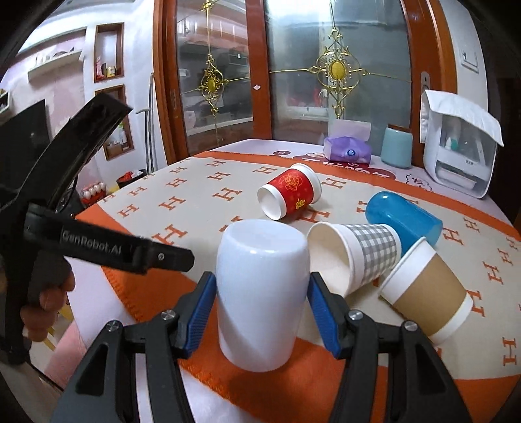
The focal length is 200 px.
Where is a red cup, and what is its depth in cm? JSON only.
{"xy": [295, 188], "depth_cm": 27.0}
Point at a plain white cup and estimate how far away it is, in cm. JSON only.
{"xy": [263, 257], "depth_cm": 9.4}
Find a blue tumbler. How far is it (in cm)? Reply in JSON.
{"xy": [411, 222], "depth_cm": 18.4}
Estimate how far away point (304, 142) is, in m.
0.80
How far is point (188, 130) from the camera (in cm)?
118.8
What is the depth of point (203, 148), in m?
1.20
